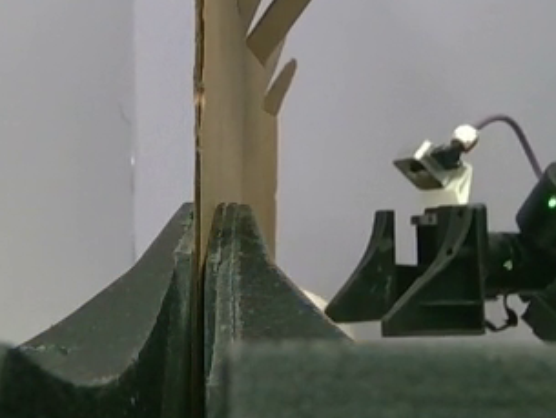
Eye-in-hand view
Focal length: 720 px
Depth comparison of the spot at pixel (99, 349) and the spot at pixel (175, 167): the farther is the spot at pixel (175, 167).
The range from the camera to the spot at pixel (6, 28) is 796 mm.
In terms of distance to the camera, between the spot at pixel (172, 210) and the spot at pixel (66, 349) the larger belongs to the spot at pixel (172, 210).
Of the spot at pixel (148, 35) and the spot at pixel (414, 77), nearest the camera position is the spot at pixel (414, 77).
